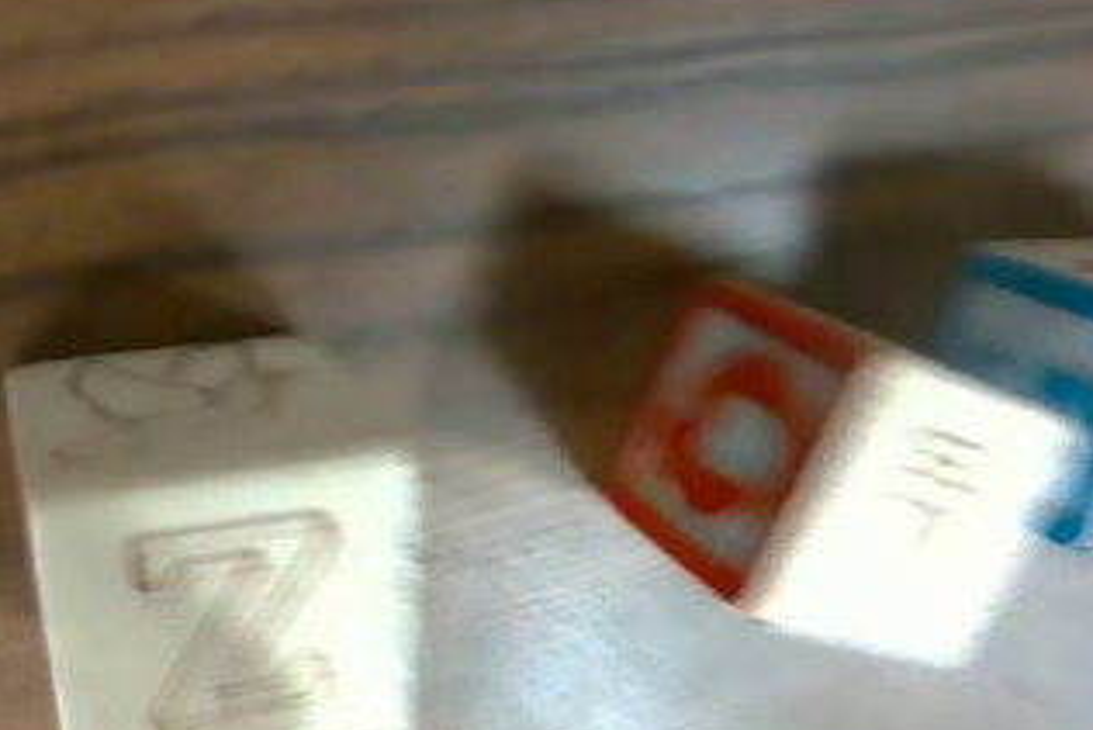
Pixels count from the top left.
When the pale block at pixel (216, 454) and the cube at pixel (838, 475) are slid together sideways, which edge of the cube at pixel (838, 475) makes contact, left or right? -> Left.
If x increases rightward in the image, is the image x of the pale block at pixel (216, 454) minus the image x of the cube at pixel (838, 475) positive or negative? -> Negative.
